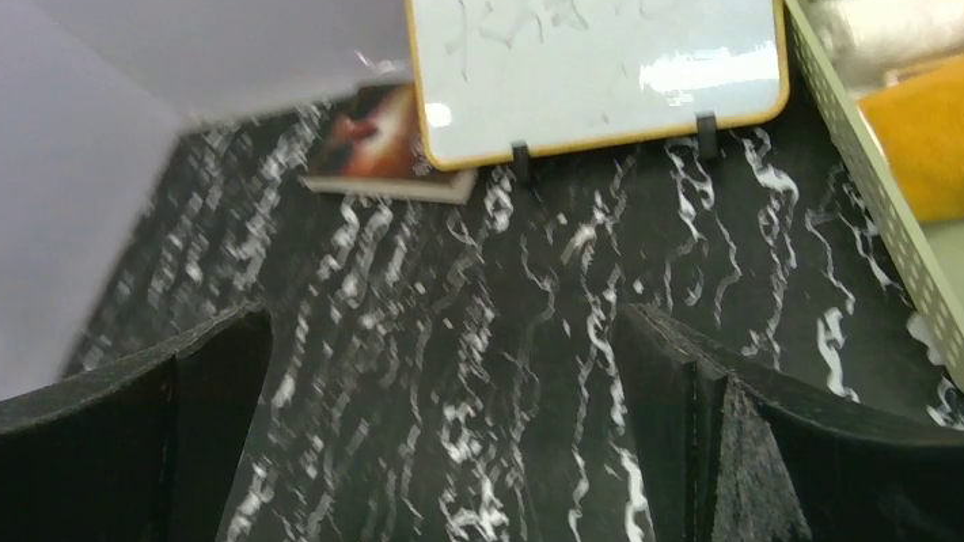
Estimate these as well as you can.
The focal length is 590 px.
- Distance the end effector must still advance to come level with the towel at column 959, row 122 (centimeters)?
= 16.4
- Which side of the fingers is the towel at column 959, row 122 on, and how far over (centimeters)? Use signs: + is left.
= -27.1
